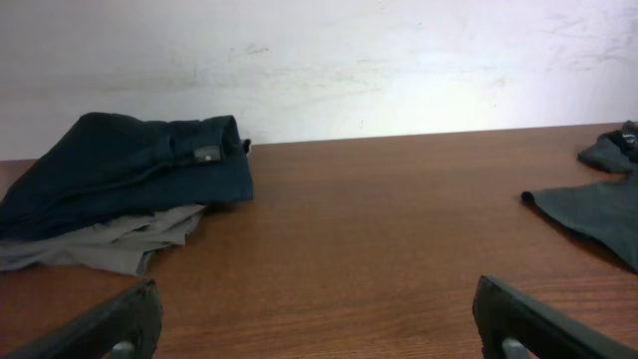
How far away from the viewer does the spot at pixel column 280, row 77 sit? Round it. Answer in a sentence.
I'd estimate 57 centimetres.
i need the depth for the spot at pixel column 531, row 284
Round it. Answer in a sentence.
The depth is 31 centimetres.
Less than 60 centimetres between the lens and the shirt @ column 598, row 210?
Yes.
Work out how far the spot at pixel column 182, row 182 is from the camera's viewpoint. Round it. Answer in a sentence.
It's about 37 centimetres away.
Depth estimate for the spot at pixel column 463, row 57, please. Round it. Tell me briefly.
58 centimetres.
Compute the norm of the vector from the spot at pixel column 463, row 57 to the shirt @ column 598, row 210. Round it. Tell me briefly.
About 33 centimetres.
